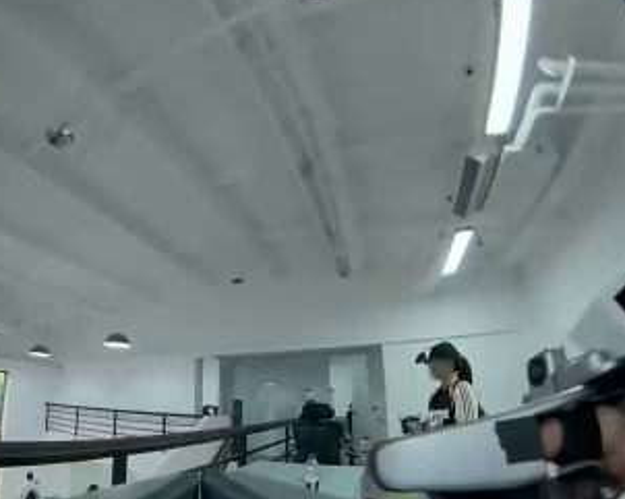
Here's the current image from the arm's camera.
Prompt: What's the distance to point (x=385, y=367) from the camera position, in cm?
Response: That's 535.4 cm.

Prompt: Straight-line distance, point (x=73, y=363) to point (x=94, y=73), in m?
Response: They're about 6.995 m apart.

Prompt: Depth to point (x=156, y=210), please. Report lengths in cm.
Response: About 385.1 cm.

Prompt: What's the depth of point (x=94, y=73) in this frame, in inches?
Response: It's 81.8 in away.

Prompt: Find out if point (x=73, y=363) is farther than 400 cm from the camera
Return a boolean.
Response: True

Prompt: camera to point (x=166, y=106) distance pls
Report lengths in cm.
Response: 258.8 cm or so.

